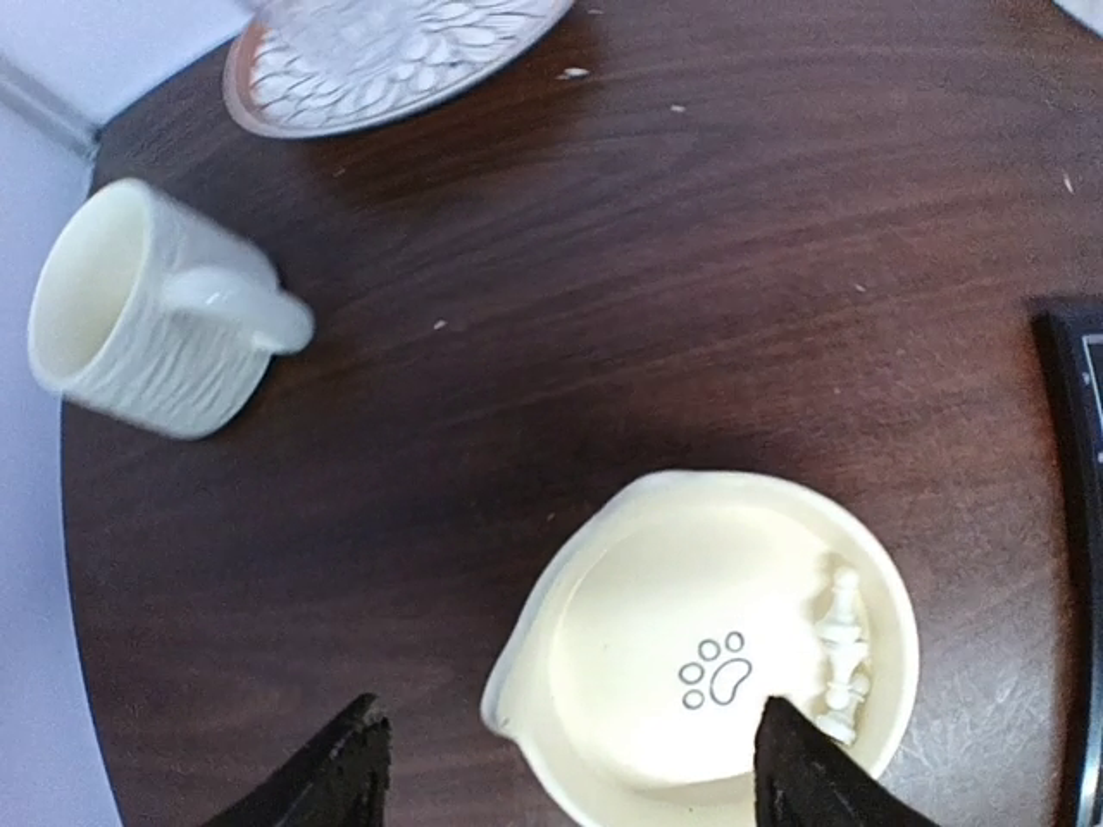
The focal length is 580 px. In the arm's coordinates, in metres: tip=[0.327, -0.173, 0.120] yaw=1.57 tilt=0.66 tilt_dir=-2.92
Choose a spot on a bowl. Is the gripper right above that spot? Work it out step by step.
Bowl: pixel (673, 615)
Going straight down, the gripper lands at: (620, 646)
Gap right in the image: about 0.018 m
Gap up in the image: about 0.010 m
Image right, in the arm's axes = (cos(yaw), sin(yaw)) = (cos(1.57), sin(1.57)) = (0.001, 1.000)
Image up, in the arm's axes = (-sin(yaw), cos(yaw)) = (-1.000, 0.001)
Move = gap right * image right + gap up * image up = 0.018 * (0.001, 1.000) + 0.010 * (-1.000, 0.001) = (-0.010, 0.018) m
Goal = tip + move = (0.327, -0.173) + (-0.010, 0.018) = (0.317, -0.155) m
Distance to move = sqrt((-0.010)^2 + 0.018^2) = 0.021 m
Lined up (within 0.02 m)? 0.021 >= 0.02, so no
